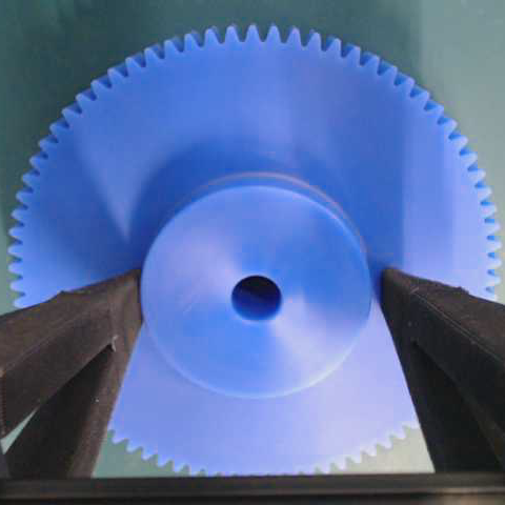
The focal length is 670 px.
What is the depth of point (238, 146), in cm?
15.7
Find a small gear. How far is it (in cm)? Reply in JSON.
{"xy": [256, 285], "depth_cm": 17.1}
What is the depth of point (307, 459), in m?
0.187
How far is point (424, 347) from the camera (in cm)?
12.8
